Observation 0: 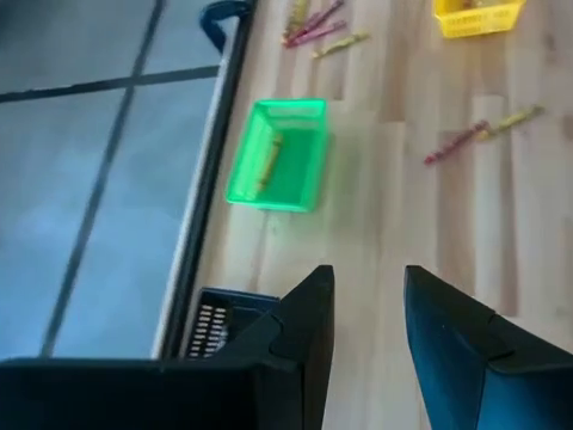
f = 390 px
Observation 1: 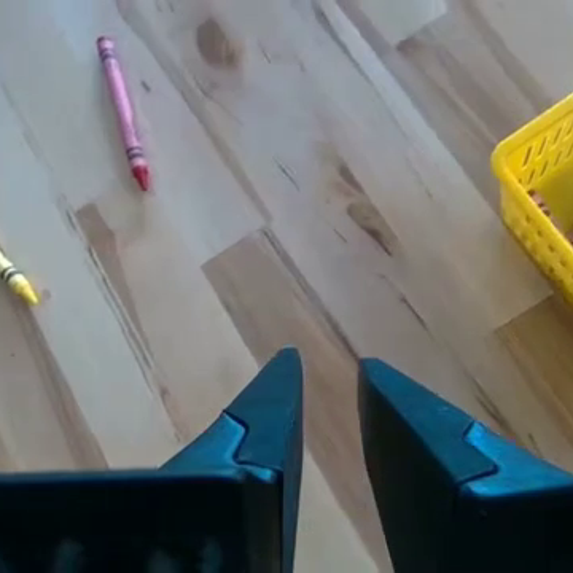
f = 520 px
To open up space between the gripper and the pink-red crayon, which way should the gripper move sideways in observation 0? left
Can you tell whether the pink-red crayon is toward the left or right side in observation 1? left
